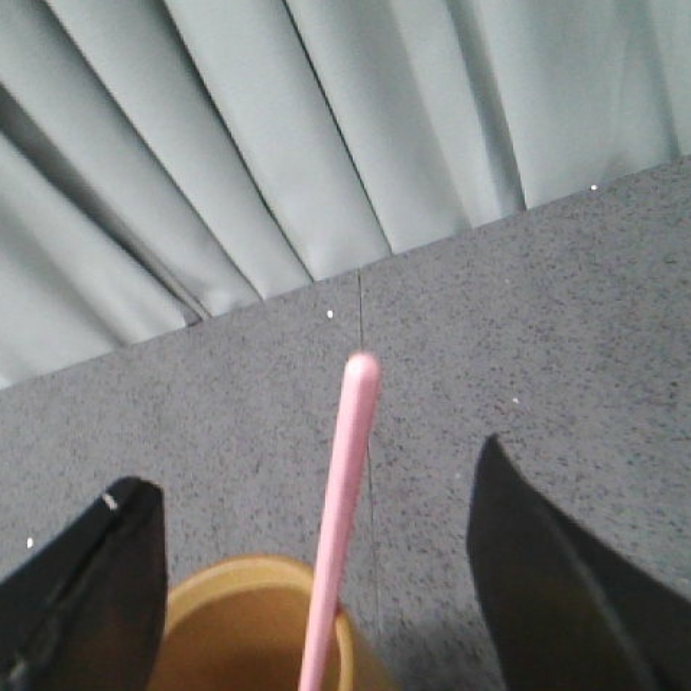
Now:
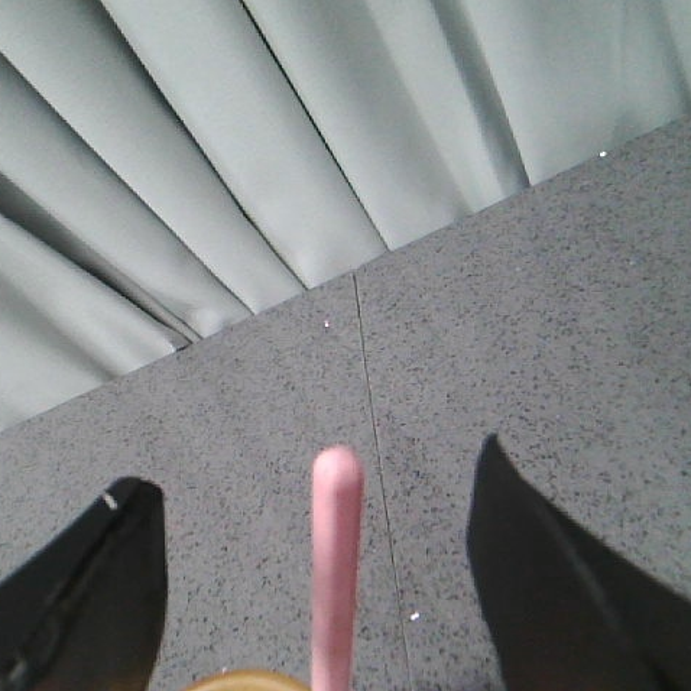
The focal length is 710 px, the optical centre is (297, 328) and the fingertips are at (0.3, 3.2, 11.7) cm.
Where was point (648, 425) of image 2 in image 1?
[604, 422]
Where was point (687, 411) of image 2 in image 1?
[639, 412]
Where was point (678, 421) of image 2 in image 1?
[630, 420]
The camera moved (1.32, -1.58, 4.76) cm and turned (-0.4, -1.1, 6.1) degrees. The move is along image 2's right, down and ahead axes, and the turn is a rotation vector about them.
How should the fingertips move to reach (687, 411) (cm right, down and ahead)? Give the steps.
Match in image 1: (639, 412)
Lens distortion: small
Without the rotation = (639, 412) rotated by (0.4, 1.1, -6.1) degrees = (663, 370)
Shift in y = 370 - 411 = -41 px
Pixels from centre = 370 - 328 = 42 px
Depth = (focal length * move down - pixels from centre * move ahead) / shift = (710 * (-1.58) - 42 * 4.76) / (-41) = (-1121.8 - 199.92) / (-41) = -1321.72 / (-41) = 32.2 cm
Right of the camera ≈ 17.5 cm
Down from the camera ≈ 3.7 cm
Offset = (right, down, depth) - fingertips = (17.5, 3.7, 32.2) - (0.3, 3.2, 11.7) = (17.2, 0.5, 20.5) cm
Between the fingers? no
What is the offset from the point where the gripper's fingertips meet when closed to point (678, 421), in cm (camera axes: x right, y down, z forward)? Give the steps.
Match in image 1: (630, 420)
Lens distortion: small
Without the rotation = (630, 420) rotated by (0.4, 1.1, -6.1) degrees = (654, 379)
Shift in y = 379 - 421 = -42 px
Pixels from centre = 379 - 328 = 51 px
Depth = (focal length * move down - pixels from centre * move ahead) / shift = (710 * (-1.58) - 51 * 4.76) / (-42) = (-1121.8 - 242.76) / (-42) = -1364.56 / (-42) = 32.5 cm
Right of the camera ≈ 17.3 cm
Down from the camera ≈ 4.2 cm
Offset = (right, down, depth) - fingertips = (17.3, 4.2, 32.5) - (0.3, 3.2, 11.7) = (17.0, 1.0, 20.8) cm
Between the fingers? no
